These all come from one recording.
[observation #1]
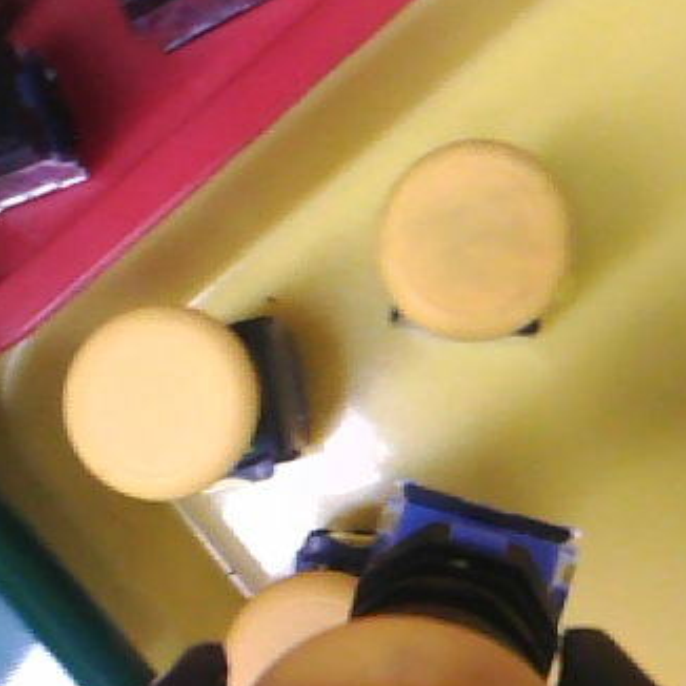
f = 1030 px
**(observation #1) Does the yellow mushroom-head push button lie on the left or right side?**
Right.

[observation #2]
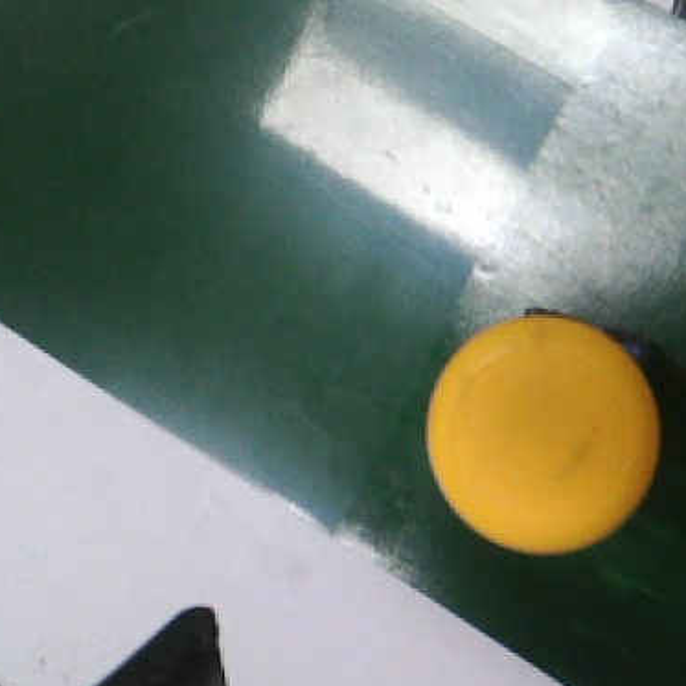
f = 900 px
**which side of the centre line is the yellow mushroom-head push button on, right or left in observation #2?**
Right.

